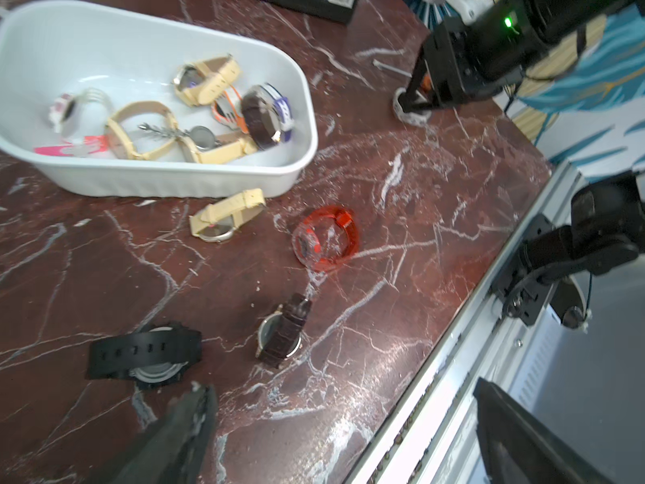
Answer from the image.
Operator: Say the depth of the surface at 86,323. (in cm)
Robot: 22.8 cm.
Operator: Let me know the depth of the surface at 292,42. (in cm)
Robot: 42.5 cm.
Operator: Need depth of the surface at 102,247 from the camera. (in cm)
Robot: 25.1 cm.
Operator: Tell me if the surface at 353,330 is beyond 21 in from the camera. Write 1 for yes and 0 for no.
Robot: 0
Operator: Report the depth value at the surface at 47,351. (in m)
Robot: 0.216 m.
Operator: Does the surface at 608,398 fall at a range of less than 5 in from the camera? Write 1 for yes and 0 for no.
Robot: 0
